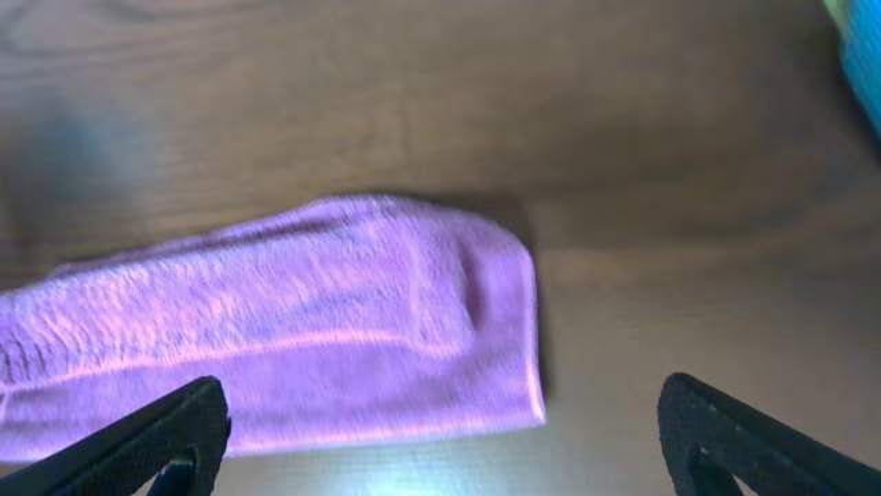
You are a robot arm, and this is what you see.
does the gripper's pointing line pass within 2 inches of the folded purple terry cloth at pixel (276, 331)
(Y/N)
N.

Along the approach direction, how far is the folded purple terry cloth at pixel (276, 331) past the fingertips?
11.7 centimetres.

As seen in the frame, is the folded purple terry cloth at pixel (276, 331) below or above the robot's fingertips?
Above.

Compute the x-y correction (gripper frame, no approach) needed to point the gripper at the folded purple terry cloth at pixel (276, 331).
Left: 8.3 centimetres, down: 6.3 centimetres.

